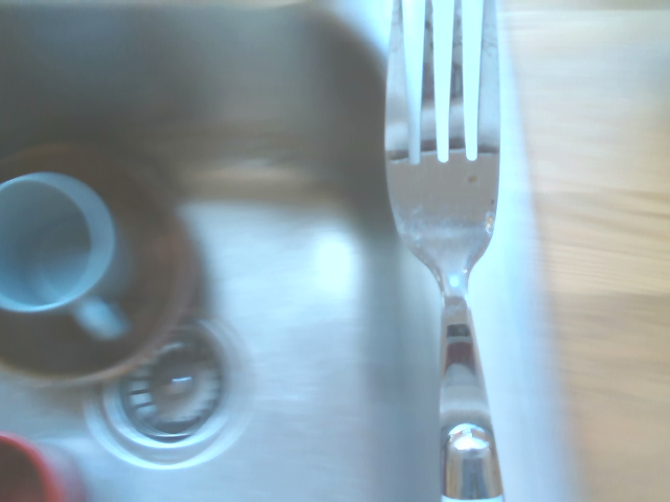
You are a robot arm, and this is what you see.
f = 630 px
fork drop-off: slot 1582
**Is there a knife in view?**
No, there is no knife in view.

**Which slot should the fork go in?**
Slot 1582

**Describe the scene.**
A metal fork is seen close up along the edge of a metal sink, with a light wooden surface to the right. In the sink are a pale cup with a handle on a brown round dish, a round drain, and part of a red-rimmed item at the lower left.

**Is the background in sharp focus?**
No, the background is blurry.

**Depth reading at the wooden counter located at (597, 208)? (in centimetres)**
43 cm

